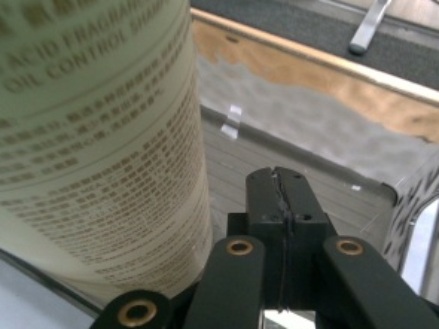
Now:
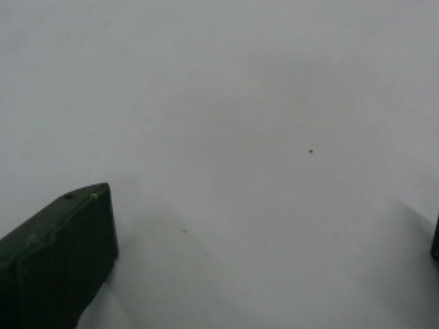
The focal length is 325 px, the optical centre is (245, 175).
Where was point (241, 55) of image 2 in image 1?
out of view
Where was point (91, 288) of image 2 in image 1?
on the gripper
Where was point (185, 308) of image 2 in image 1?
out of view
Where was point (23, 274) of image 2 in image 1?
on the gripper
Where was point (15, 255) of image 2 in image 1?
on the gripper
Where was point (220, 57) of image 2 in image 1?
out of view
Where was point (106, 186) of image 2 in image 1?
on the gripper
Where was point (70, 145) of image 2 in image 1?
out of view
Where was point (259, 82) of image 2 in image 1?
out of view
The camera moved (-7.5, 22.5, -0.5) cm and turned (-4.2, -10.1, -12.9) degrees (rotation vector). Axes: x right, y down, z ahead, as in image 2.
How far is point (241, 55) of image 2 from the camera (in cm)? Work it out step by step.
Match in image 1: out of view, so can't triangulate
Depth ≈ 13.0 cm
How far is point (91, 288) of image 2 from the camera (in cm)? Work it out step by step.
Match in image 1: it moves with the camera, so can't triangulate
Depth ≈ 7.3 cm
